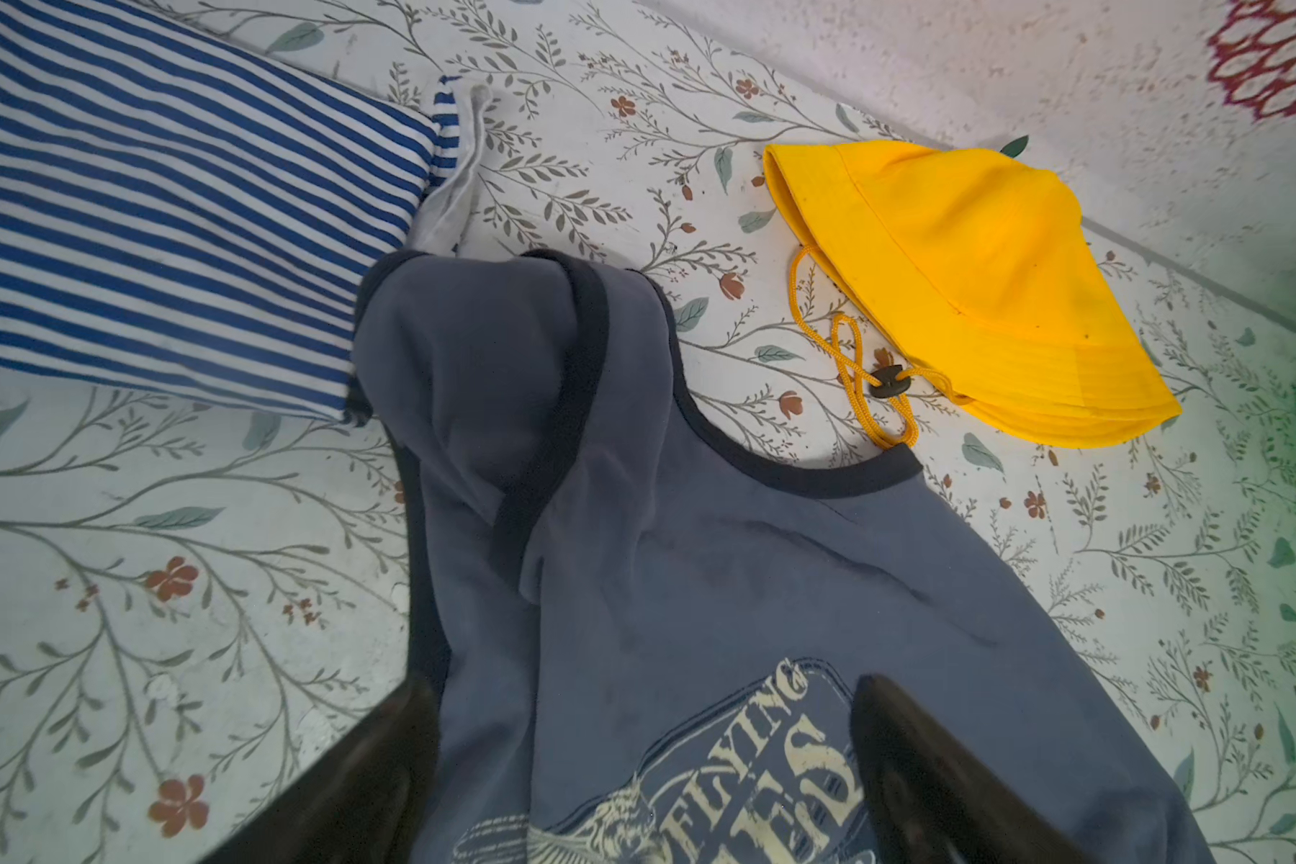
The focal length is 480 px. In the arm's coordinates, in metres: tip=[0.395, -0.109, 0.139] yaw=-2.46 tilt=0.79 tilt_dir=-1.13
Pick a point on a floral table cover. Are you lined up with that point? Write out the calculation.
Floral table cover: pixel (204, 622)
Going straight down, the gripper lands at: (580, 640)
Gap right in the image ≈ -0.145 m
Gap up in the image ≈ 0.010 m
Image right, in the arm's axes = (cos(yaw), sin(yaw)) = (cos(-2.46), sin(-2.46)) = (-0.777, -0.630)
Image up, in the arm's axes = (-sin(yaw), cos(yaw)) = (0.630, -0.777)
Move = gap right × image right + gap up × image up = -0.145 × (-0.777, -0.630) + 0.010 × (0.630, -0.777) = (0.119, 0.084) m
New position = tip + move = (0.395, -0.109) + (0.119, 0.084) = (0.514, -0.025) m
Length of the move = √(0.119² + 0.084²) = 0.146 m
Lined up (within 0.02 m)? 0.146 ≥ 0.02, so no
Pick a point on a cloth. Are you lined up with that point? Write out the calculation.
Cloth: pixel (213, 184)
Going straight down, the gripper lands at: (580, 640)
Gap right in the image ≈ -0.157 m
Gap up in the image ≈ 0.168 m
Image right, in the arm's axes = (cos(yaw), sin(yaw)) = (cos(-2.46), sin(-2.46)) = (-0.777, -0.630)
Image up, in the arm's axes = (-sin(yaw), cos(yaw)) = (0.630, -0.777)
Move = gap right × image right + gap up × image up = -0.157 × (-0.777, -0.630) + 0.168 × (0.630, -0.777) = (0.228, -0.032) m
New position = tip + move = (0.395, -0.109) + (0.228, -0.032) = (0.623, -0.141) m
Length of the move = √(0.228² + (-0.032)²) = 0.230 m
Lined up (within 0.02 m)? 0.230 ≥ 0.02, so no
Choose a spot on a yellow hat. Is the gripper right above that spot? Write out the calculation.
Yellow hat: pixel (947, 238)
Going straight down, the gripper lands at: (580, 640)
Gap right in the image ≈ 0.216 m
Gap up in the image ≈ 0.212 m
Image right, in the arm's axes = (cos(yaw), sin(yaw)) = (cos(-2.46), sin(-2.46)) = (-0.777, -0.630)
Image up, in the arm's axes = (-sin(yaw), cos(yaw)) = (0.630, -0.777)
Move = gap right × image right + gap up × image up = 0.216 × (-0.777, -0.630) + 0.212 × (0.630, -0.777) = (-0.034, -0.301) m
New position = tip + move = (0.395, -0.109) + (-0.034, -0.301) = (0.361, -0.410) m
Length of the move = √((-0.034)² + (-0.301)²) = 0.303 m
Lined up (within 0.02 m)? 0.303 ≥ 0.02, so no
